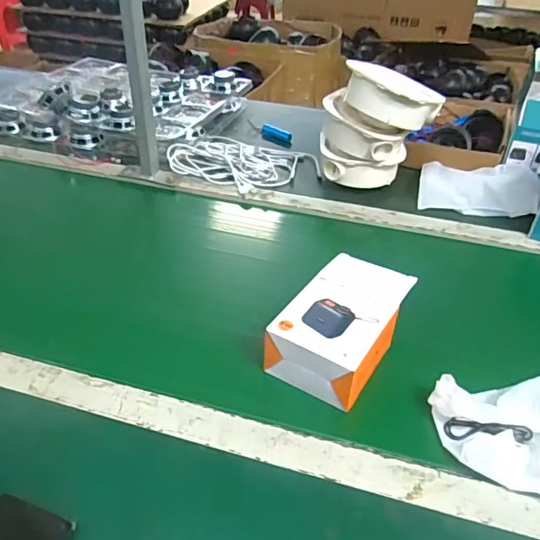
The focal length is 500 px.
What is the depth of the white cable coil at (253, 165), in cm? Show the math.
Edges: (166, 149), (320, 179)
True size ≈ 28.0 cm
Size in pixels = √((320 - 166)² + (179 - 149)²) = 157 px
Depth = focal length · true size / size in pixels = 500 · 28.0 / 157 = 89.2 cm
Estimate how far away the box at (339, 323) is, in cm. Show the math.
Edges: (366, 261), (302, 391)
True size ≈ 15.7 cm
Size in pixels = √((366 - 302)² + (391 - 261)²) = 145 px
Depth = focal length · true size / size in pixels = 500 · 15.7 / 145 = 54.1 cm
